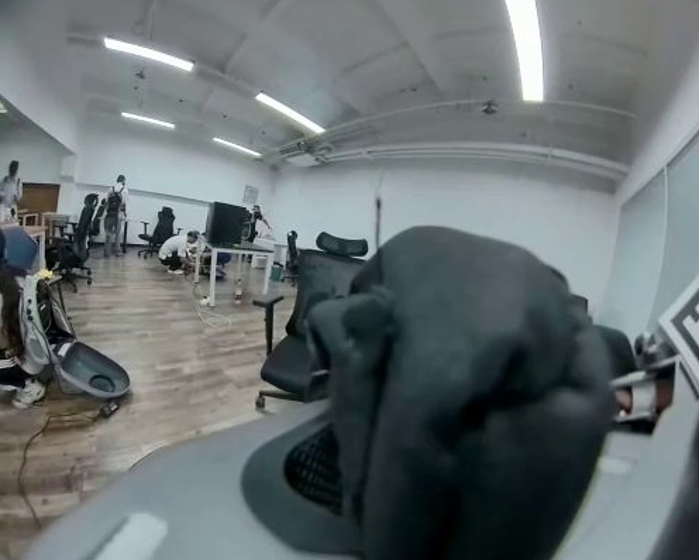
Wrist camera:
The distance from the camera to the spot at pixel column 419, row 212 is 340cm.
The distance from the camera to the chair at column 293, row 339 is 125cm.
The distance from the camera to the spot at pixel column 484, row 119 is 243cm.
